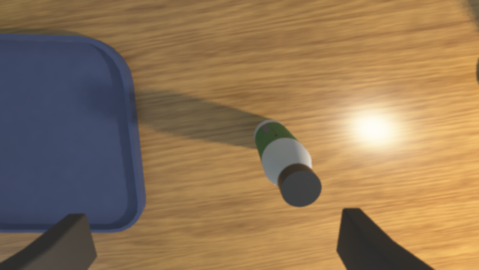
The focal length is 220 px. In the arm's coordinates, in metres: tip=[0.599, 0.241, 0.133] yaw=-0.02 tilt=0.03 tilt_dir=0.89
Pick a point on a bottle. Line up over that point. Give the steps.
Bottle: at (287, 163)
Spot straight below the gripper: (227, 123)
Error right in the picture ≈ 0.049 m
Error up in the picture ≈ -0.005 m
Picture right, in the arm's axes = (cos(yaw), sin(yaw)) = (cos(-0.02), sin(-0.02)) = (1.000, -0.020)
Picture up, in the arm's axes = (-sin(yaw), cos(yaw)) = (0.020, 1.000)
Move = error right × picture right + error up × picture up = 0.049 × (1.000, -0.020) + (-0.005) × (0.020, 1.000) = (0.049, -0.006) m
Goal = tip + move = (0.599, 0.241) + (0.049, -0.006) = (0.648, 0.235) m
Distance to move = √(0.049² + (-0.006)²) = 0.049 m
Lined up already (within 0.02 m)? 0.049 ≥ 0.02, so no
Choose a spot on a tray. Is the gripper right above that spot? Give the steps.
Tray: at (67, 135)
Spot straight below the gripper: (227, 123)
Error right in the picture ≈ -0.207 m
Error up in the picture ≈ -0.010 m
Picture right, in the arm's axes = (cos(yaw), sin(yaw)) = (cos(-0.02), sin(-0.02)) = (1.000, -0.020)
Picture up, in the arm's axes = (-sin(yaw), cos(yaw)) = (0.020, 1.000)
Move = error right × picture right + error up × picture up = -0.207 × (1.000, -0.020) + (-0.010) × (0.020, 1.000) = (-0.207, -0.006) m
Goal = tip + move = (0.599, 0.241) + (-0.207, -0.006) = (0.392, 0.235) m
Distance to move = √((-0.207)² + (-0.006)²) = 0.207 m
Lined up (within 0.02 m)? 0.207 ≥ 0.02, so no
